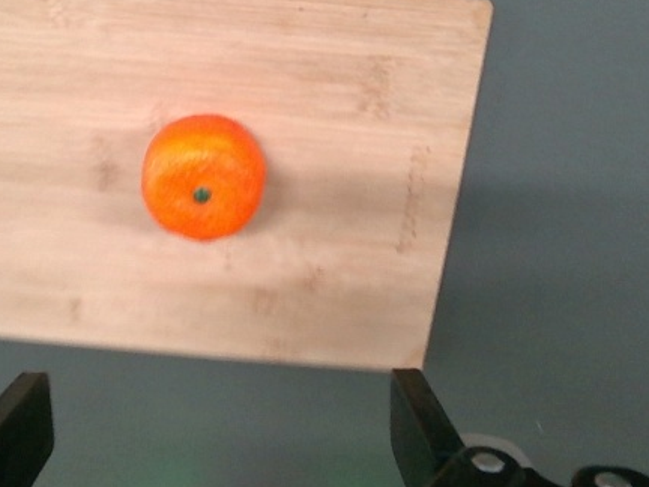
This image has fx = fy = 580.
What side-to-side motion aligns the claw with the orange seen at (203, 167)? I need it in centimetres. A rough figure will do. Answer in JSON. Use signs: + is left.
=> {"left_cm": 2}
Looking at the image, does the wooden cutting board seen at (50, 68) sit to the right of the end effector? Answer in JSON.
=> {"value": false}
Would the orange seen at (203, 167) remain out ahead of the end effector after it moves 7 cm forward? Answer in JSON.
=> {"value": true}
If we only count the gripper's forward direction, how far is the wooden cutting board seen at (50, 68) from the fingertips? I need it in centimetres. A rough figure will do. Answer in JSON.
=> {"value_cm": 18}
